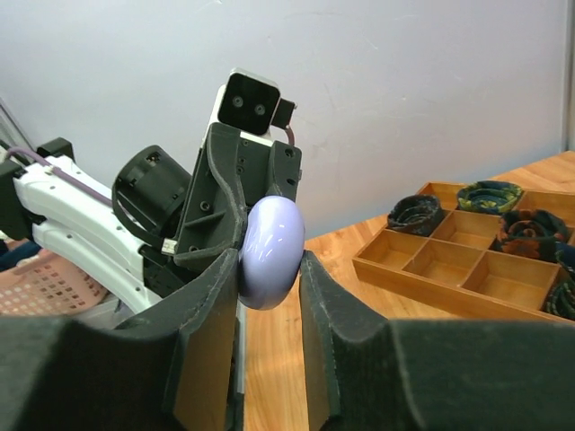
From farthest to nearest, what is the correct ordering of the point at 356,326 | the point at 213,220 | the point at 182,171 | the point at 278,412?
the point at 278,412 > the point at 182,171 > the point at 213,220 > the point at 356,326

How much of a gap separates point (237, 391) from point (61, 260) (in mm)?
497

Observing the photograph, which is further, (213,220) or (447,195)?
(447,195)

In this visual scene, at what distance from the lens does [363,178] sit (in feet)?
2.414

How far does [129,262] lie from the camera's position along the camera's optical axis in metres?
0.371

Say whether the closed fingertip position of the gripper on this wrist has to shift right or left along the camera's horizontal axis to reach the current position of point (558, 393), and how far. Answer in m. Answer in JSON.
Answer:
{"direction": "right", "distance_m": 0.030}

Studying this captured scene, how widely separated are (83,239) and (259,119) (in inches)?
11.45

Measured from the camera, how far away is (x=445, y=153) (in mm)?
724

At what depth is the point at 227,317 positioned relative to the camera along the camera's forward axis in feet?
0.341

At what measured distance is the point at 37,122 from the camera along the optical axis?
63.8cm

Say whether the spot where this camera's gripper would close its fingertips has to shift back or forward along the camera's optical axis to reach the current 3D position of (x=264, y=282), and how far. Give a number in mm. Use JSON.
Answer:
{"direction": "back", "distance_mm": 18}

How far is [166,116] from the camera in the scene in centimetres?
65.0

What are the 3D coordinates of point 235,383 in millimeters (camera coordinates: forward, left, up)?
(492, 69, -242)

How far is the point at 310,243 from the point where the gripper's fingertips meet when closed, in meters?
0.593

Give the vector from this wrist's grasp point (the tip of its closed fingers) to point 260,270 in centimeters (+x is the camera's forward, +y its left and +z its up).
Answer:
(-1.9, 0.2, -0.2)

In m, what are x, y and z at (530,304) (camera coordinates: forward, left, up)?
(0.441, -0.314, -0.117)

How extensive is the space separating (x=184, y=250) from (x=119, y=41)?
53.6 cm

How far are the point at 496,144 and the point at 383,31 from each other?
0.338 metres

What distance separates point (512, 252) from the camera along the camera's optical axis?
46.2cm

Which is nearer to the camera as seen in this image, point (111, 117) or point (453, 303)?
point (453, 303)

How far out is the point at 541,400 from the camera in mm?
30

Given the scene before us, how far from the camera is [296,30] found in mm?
603

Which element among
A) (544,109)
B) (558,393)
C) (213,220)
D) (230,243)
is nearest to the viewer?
(558,393)

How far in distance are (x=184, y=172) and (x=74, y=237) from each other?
0.684 ft

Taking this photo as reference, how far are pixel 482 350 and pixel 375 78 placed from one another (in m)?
0.686

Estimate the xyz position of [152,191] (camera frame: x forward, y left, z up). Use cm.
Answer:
(29.9, 11.4, 1.8)

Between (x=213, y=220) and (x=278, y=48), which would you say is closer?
(x=213, y=220)
